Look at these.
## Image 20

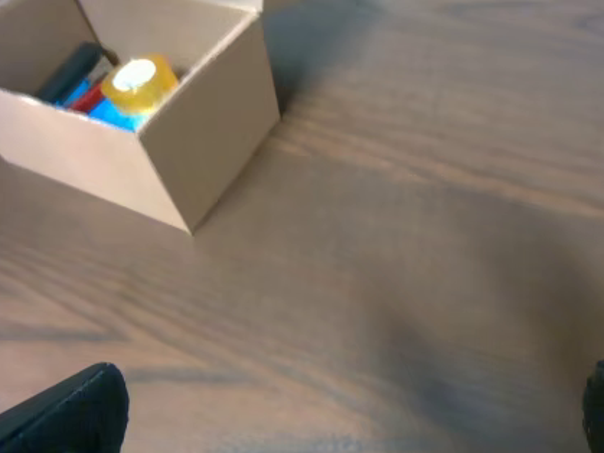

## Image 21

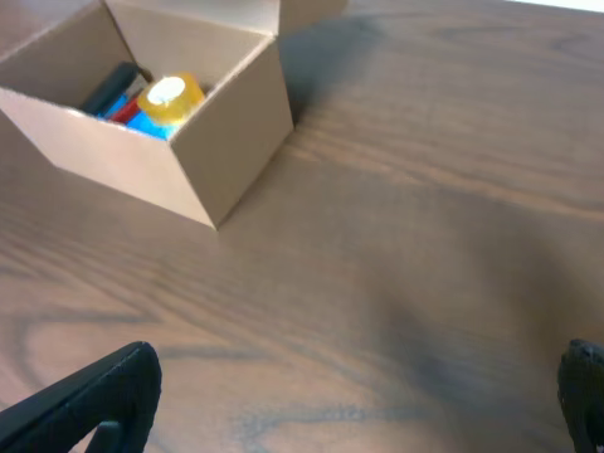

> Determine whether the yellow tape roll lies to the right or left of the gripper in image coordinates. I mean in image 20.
Left.
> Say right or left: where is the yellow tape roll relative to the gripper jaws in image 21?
Left.
